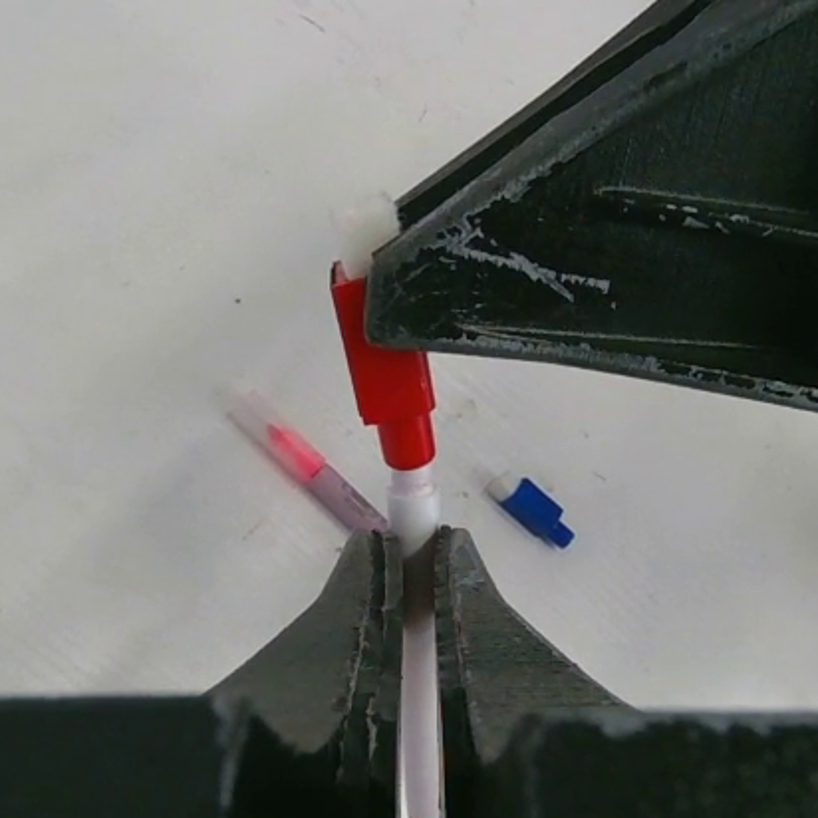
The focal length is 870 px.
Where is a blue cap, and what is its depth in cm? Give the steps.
Position in the image: (529, 505)
Edge pixels: (512, 490), (571, 541)
Apparent size = √((571 - 512)² + (541 - 490)²) = 78 px
Real size ≈ 3.4 cm
Distance = focal length · real size / apparent size = 870 · 3.4 / 78 = 37.9 cm
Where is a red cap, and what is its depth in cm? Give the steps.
Position in the image: (388, 370)
Edge pixels: (351, 371), (422, 355)
Apparent size = √((422 - 351)² + (371 - 355)²) = 73 px
Real size ≈ 1.2 cm
Distance = focal length · real size / apparent size = 870 · 1.2 / 73 = 14.3 cm
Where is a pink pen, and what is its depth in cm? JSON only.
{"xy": [255, 415], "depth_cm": 33.3}
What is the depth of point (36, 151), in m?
0.332
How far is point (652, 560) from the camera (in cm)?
39.2
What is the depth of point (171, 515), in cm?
30.5
